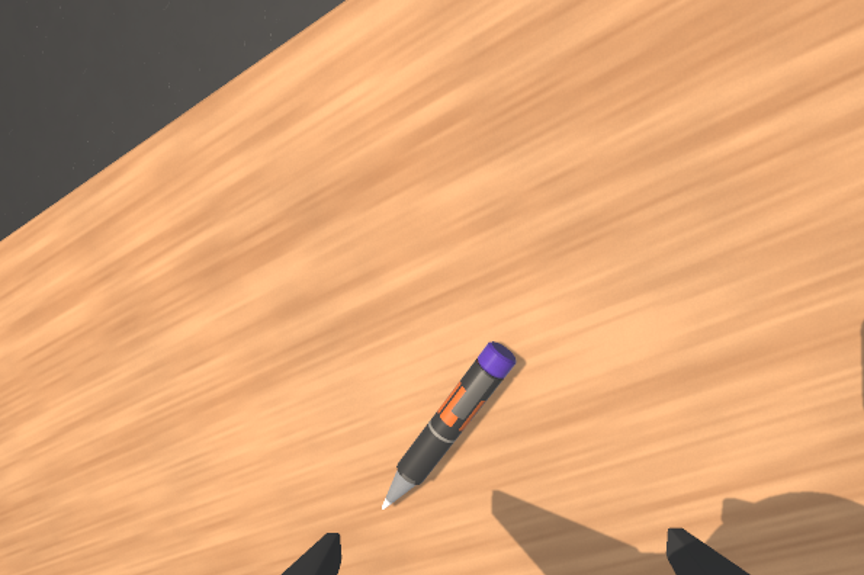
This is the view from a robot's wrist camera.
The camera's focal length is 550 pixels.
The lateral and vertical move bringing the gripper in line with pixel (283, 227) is 9 centimeters left and 9 centimeters up.
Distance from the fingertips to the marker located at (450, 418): 7 centimeters.
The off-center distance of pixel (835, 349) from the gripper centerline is 12 centimeters right.
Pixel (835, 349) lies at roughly 19 centimeters from the camera.
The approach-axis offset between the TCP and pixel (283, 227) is 10 centimeters.
